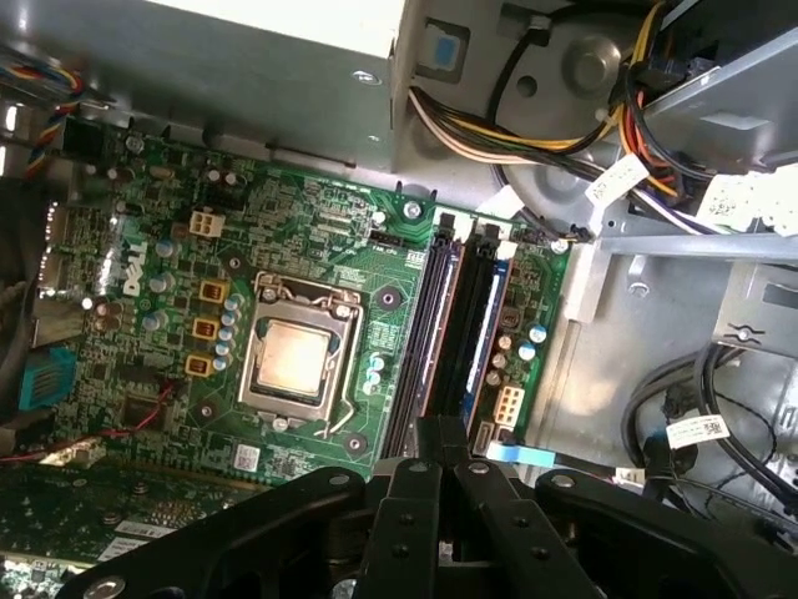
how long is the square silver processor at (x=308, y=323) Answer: Roughly 2.8in at its longest.
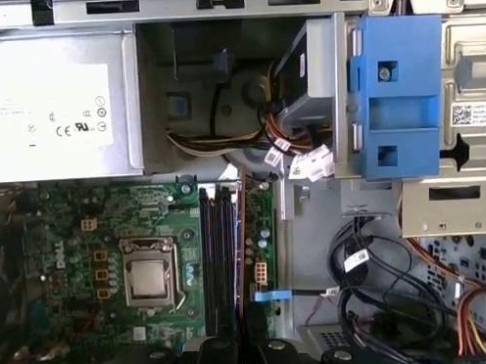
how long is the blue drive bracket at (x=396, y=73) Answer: Roughly 3.2in at its longest.
